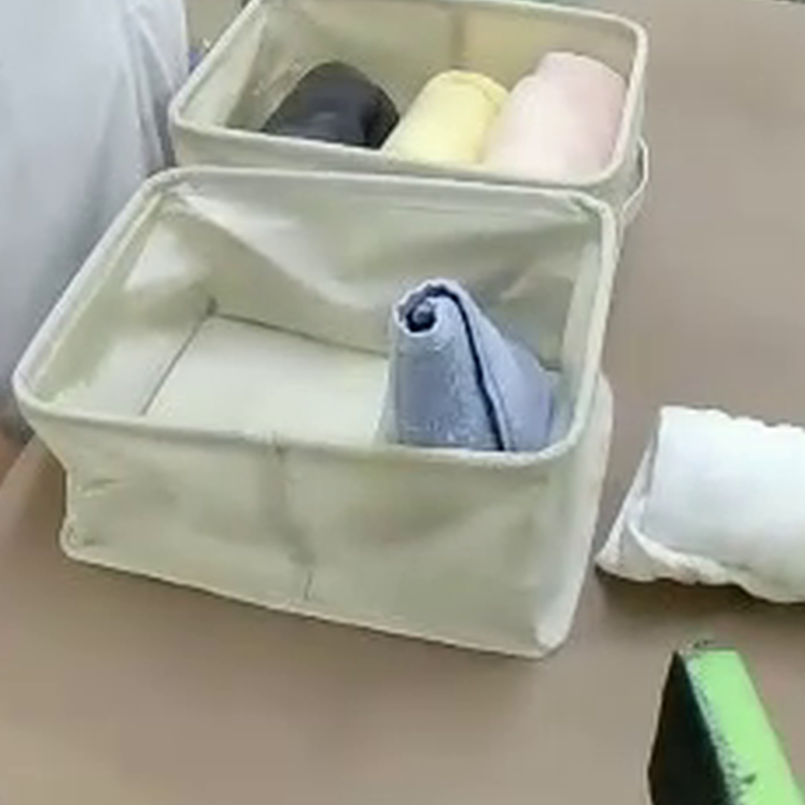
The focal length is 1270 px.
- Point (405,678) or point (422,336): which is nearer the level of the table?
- Point (405,678).
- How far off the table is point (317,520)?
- 7.5 centimetres.
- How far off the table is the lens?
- 53.3 centimetres.
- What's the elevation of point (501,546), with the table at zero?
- 7.7 centimetres.
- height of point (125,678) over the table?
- 0.0 centimetres.
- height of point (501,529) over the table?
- 9.1 centimetres.
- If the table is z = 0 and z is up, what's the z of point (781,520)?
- 6.9 centimetres.
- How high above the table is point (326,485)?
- 10.2 centimetres.
